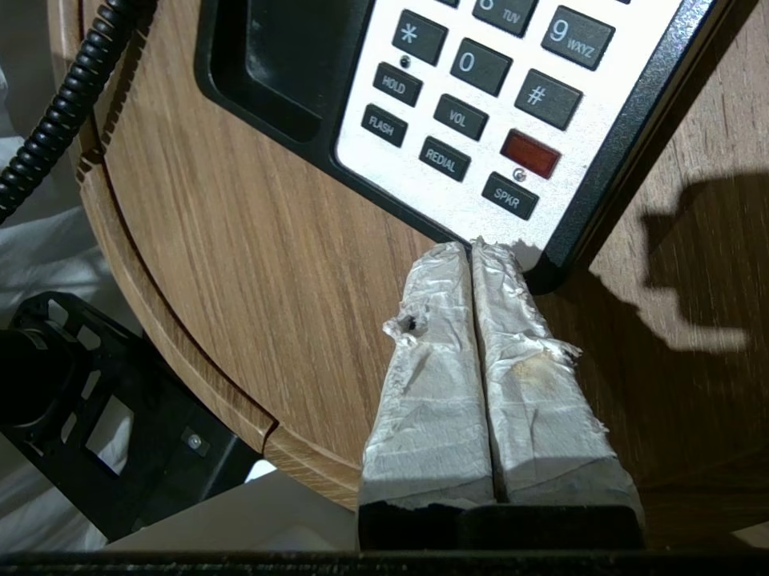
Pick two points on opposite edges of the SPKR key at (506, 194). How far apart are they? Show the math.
Real size ≈ 1.5 cm
Edges: (486, 183), (533, 209)
Size in the image = √((533 − 486)² + (209 − 183)²) = 54 px
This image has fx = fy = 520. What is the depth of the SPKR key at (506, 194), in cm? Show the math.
Depth = focal length × real size ÷ size in the image = 520 × 1.5 ÷ 54 = 14.4 cm
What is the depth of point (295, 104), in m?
0.187
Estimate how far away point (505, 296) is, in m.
0.103
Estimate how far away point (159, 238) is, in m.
0.264
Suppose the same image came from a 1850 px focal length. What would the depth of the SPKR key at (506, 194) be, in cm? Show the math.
Depth = focal length × real size ÷ size in the image = 1850 × 1.5 ÷ 54 = 51.4 cm
